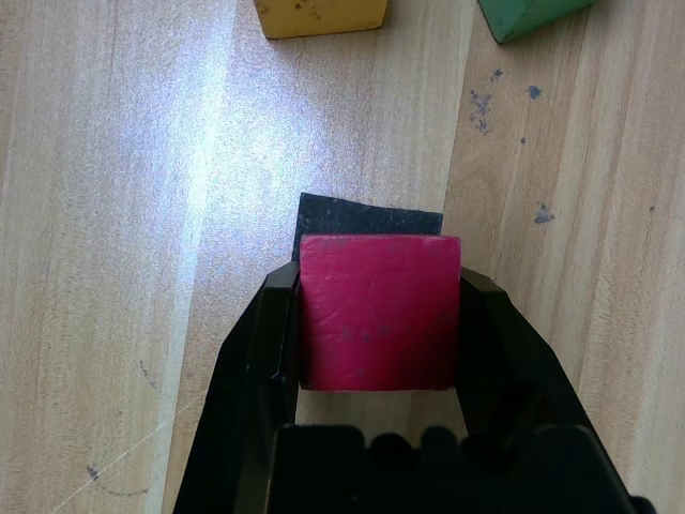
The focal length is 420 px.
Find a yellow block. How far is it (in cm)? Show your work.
Position in the image: (286, 18)
Edges: (260, 19), (382, 19)
Apparent size = 382 − 260 = 122 px
Actual size ≈ 3.9 cm
Depth = focal length × actual size ÷ apparent size = 420 × 3.9 ÷ 122 = 13.4 cm
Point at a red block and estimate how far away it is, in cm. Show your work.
Position in the image: (379, 293)
Edges: (302, 313), (458, 313)
Apparent size = 458 − 302 = 156 px
Actual size ≈ 4.0 cm
Depth = focal length × actual size ÷ apparent size = 420 × 4.0 ÷ 156 = 10.8 cm
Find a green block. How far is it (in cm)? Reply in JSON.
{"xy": [512, 18], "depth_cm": 13.1}
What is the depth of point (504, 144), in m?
0.142
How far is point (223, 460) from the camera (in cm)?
6.4
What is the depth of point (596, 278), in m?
0.141
